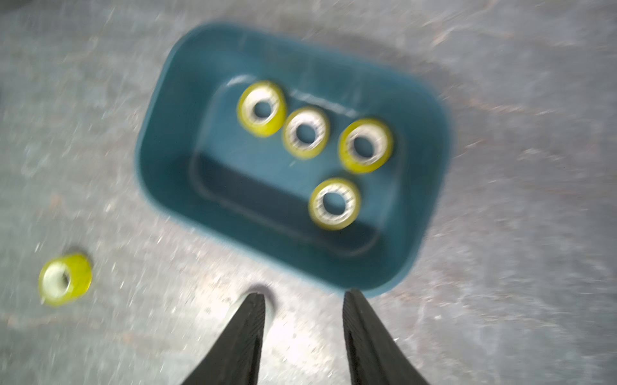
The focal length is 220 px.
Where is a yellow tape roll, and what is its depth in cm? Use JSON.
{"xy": [65, 278], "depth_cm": 25.8}
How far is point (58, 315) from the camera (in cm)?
26.4
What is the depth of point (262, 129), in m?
0.23
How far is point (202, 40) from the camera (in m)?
0.20
